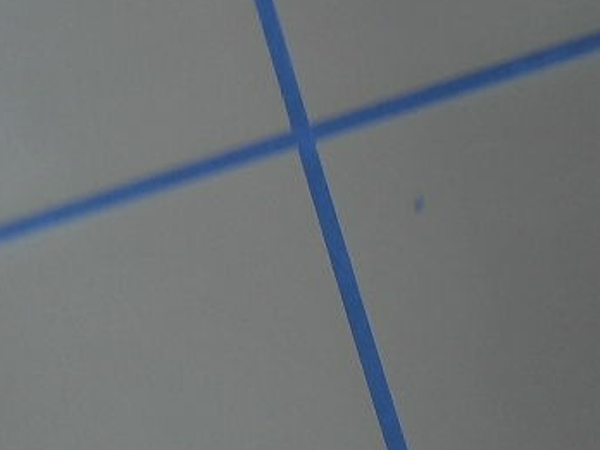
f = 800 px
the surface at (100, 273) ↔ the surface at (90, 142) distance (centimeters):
7.4
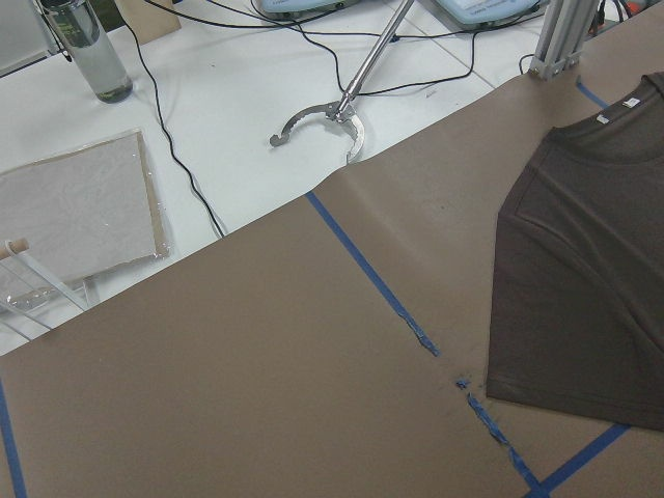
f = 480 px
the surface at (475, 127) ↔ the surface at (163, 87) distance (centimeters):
58.6
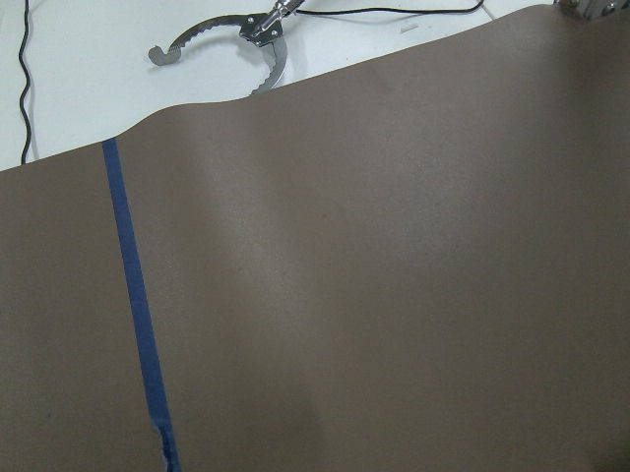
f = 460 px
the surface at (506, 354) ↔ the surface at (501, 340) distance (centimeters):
0.8
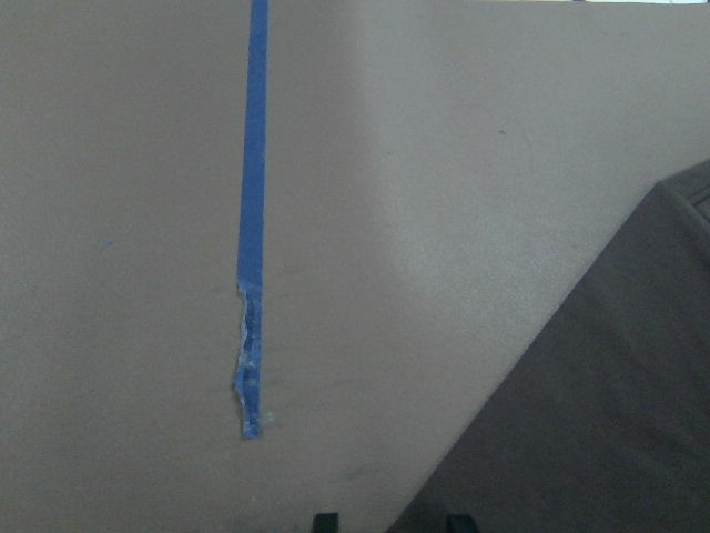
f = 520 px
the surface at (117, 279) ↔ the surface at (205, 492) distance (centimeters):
9.0
